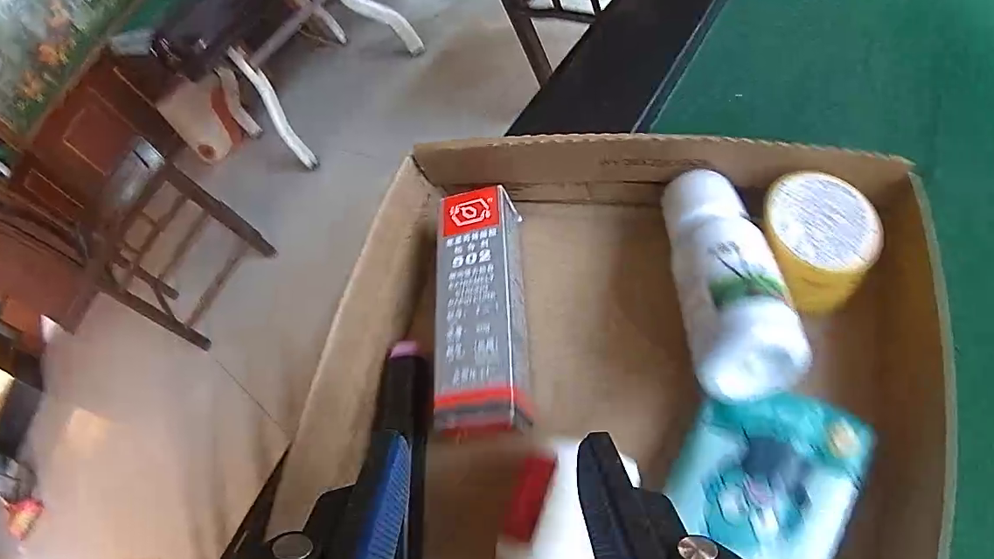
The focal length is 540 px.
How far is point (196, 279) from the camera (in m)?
1.659
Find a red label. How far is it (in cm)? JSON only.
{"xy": [530, 494], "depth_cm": 14.2}
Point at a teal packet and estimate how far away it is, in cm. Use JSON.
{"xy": [769, 490], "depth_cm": 13.2}
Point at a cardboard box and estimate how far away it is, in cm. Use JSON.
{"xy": [926, 333], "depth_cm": 12.2}
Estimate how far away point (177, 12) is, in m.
0.977
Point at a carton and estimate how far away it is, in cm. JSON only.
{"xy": [481, 305], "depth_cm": 18.2}
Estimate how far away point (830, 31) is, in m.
0.223
